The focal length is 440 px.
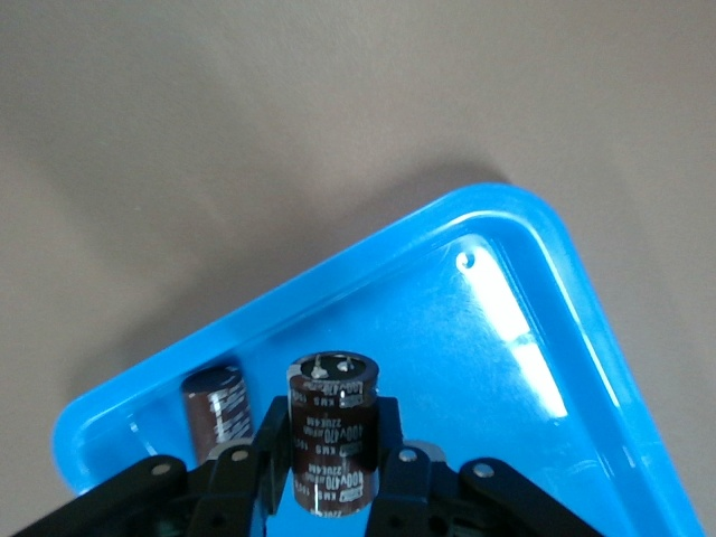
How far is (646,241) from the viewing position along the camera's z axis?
0.20 m

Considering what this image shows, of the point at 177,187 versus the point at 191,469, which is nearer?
the point at 177,187

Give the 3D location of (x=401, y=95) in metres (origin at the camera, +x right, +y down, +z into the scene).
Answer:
(0.017, -0.078, 0.190)

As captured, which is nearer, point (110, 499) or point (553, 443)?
point (110, 499)

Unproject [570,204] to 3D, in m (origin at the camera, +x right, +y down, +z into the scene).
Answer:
(0.096, -0.032, 0.199)

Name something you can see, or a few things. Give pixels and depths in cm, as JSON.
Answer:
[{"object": "upright electrolytic capacitor", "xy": [332, 430], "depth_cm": 13.3}, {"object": "tray floor", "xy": [492, 382], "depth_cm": 21.6}]

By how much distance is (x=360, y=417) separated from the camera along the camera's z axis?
0.14m

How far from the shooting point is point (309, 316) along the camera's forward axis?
0.21 metres

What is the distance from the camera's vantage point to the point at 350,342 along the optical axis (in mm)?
213

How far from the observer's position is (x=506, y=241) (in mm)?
187

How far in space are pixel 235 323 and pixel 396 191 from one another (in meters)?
0.09

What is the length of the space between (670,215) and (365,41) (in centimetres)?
15.9

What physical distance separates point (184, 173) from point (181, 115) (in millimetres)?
26

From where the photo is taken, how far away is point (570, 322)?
0.599 ft

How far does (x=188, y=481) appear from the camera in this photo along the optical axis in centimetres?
11.2

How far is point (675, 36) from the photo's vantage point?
0.590 ft

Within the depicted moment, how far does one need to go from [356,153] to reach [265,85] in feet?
0.16

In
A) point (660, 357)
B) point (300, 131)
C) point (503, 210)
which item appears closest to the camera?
point (503, 210)
